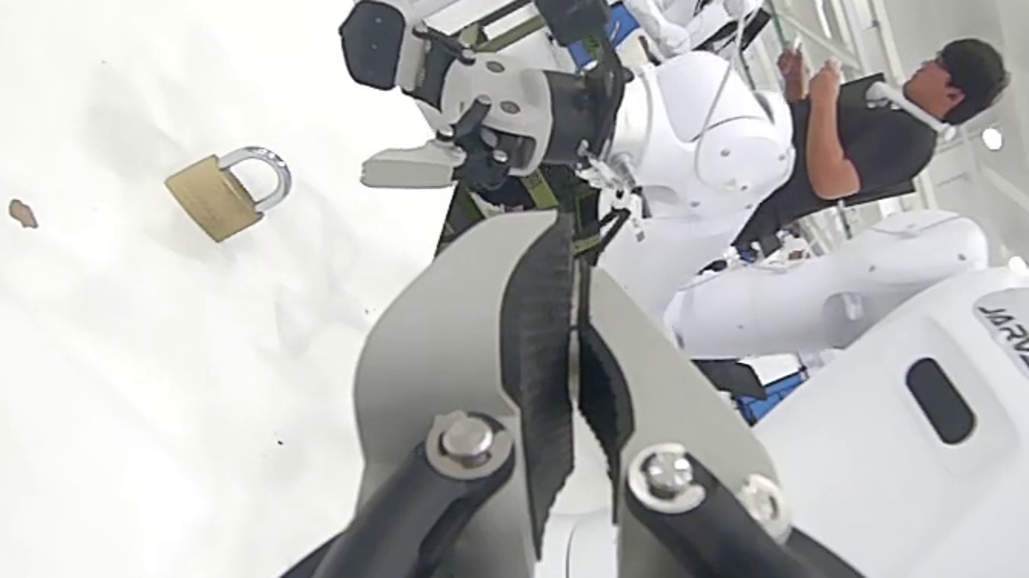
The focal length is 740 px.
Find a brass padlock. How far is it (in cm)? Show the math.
Position in the image: (208, 189)
Edge pixels: (217, 157), (251, 224)
Apparent span = sqrt((251 - 217)**2 + (224 - 157)**2) = 75 px
Real span ~ 4.1 cm
Distance = focal length * real span / apparent span = 740 * 4.1 / 75 = 40.5 cm
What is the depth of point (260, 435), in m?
0.399
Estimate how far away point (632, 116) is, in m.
0.450
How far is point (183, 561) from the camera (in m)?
0.318
